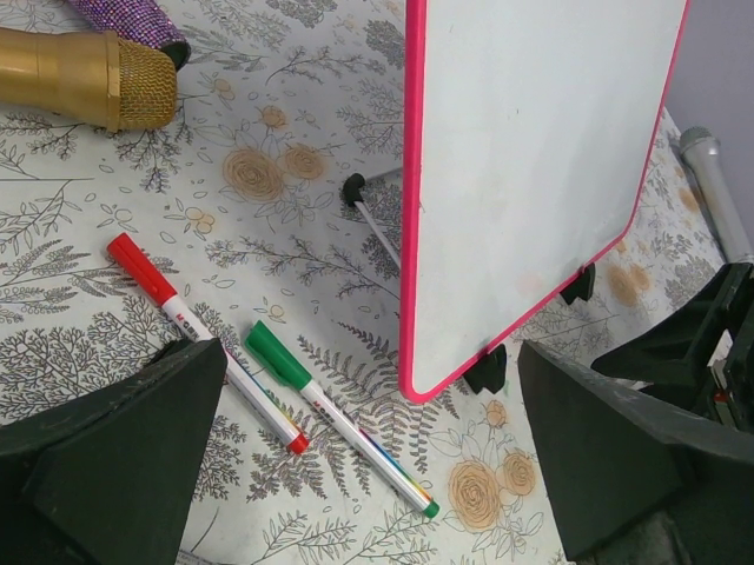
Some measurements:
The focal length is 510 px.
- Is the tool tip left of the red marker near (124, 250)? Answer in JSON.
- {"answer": false}
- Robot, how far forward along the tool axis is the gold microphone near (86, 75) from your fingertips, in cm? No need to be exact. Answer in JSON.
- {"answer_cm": 15}
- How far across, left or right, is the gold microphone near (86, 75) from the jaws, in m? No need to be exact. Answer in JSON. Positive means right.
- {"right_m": -0.14}
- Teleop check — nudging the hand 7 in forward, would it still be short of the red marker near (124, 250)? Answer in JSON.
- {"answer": false}
